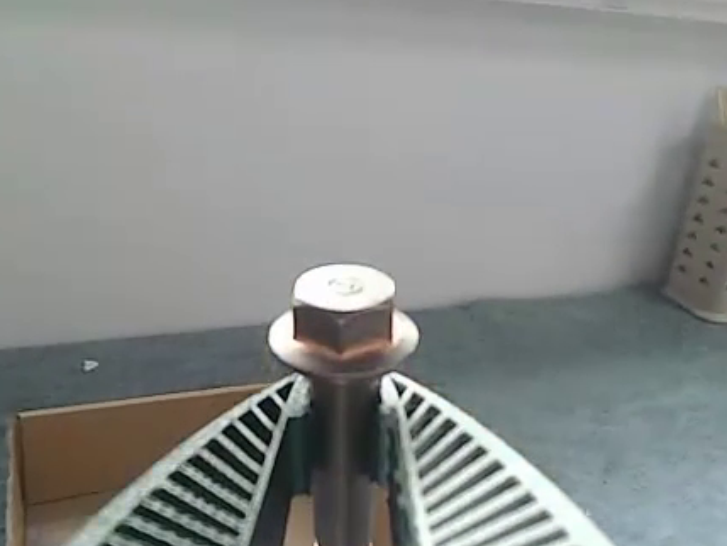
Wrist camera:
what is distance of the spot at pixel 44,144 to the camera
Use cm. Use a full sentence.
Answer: The spot at pixel 44,144 lies at roughly 44.2 centimetres from the camera.
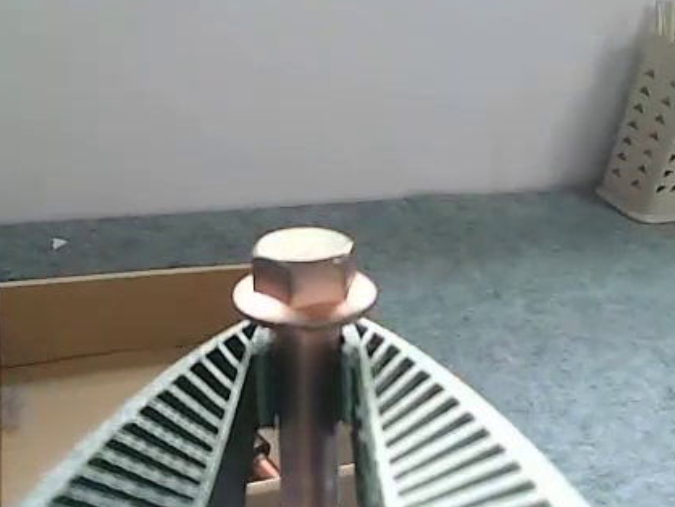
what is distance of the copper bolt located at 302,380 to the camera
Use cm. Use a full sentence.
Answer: The copper bolt located at 302,380 lies at roughly 11.0 centimetres from the camera.
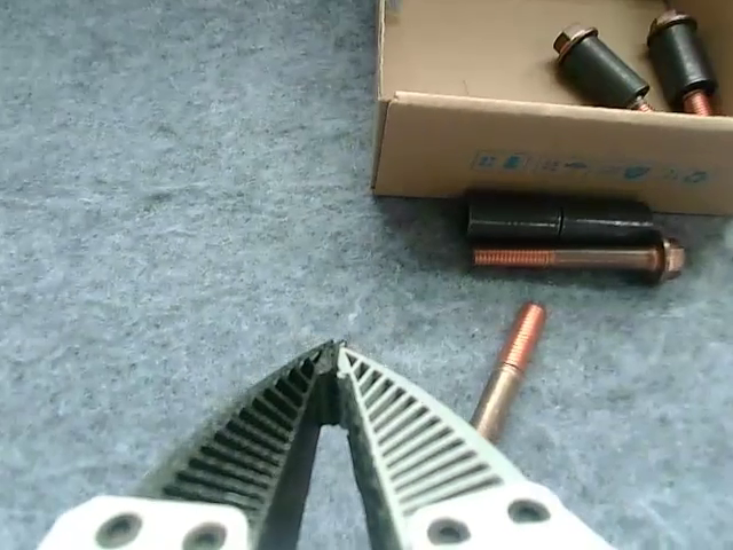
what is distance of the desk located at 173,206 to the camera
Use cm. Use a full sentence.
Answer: The desk located at 173,206 lies at roughly 20.1 centimetres from the camera.
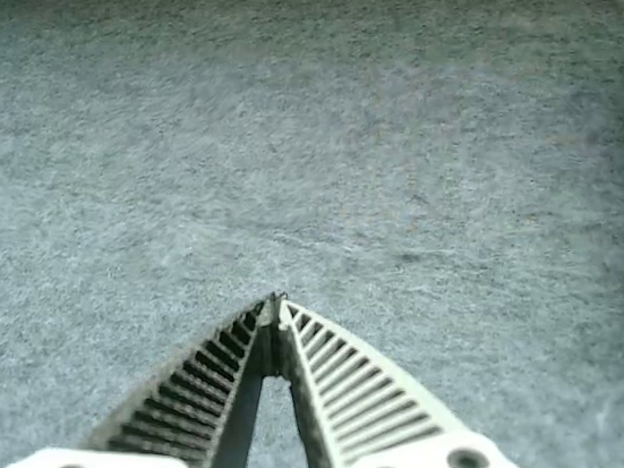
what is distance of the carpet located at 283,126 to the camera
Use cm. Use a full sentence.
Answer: The carpet located at 283,126 lies at roughly 28.9 centimetres from the camera.
